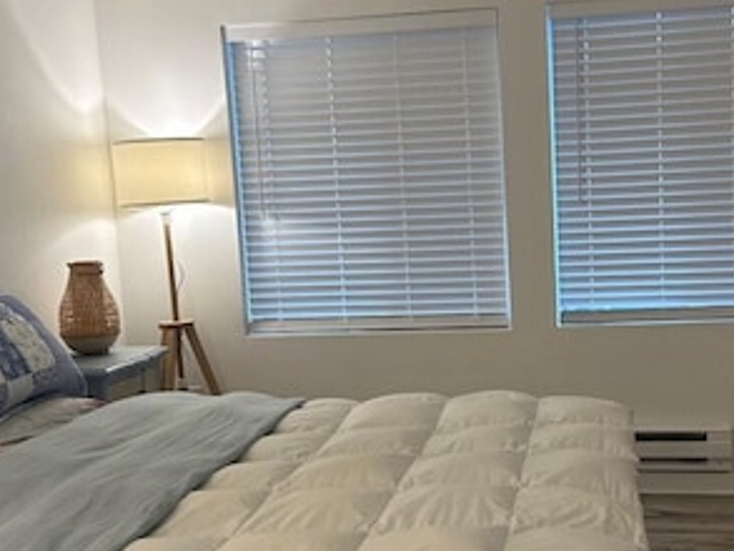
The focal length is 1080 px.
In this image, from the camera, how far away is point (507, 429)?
9.57 feet

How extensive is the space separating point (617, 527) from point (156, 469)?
3.72 ft

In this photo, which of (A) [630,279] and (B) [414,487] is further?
(A) [630,279]

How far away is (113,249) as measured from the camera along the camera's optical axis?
5017 mm

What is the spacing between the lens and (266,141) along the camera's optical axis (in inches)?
191

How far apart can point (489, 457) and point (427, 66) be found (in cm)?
240

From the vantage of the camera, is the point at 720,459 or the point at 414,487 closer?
the point at 414,487

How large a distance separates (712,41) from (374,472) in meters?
2.66

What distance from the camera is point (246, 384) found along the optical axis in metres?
4.94

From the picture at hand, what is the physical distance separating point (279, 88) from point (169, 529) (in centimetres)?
282

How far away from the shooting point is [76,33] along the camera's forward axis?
4731 millimetres

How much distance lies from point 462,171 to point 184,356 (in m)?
1.52

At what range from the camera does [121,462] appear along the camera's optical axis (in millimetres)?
2737

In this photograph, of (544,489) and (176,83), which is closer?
(544,489)

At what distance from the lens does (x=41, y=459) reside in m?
2.75

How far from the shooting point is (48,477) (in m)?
2.61

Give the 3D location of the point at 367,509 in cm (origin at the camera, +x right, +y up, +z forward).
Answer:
(0, -52, 235)

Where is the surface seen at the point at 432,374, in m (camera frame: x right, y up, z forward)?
(0.29, -0.44, 4.73)

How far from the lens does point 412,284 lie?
4796 millimetres

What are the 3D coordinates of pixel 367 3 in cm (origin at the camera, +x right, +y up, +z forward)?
(1, 114, 460)

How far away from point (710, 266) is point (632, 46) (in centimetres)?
97
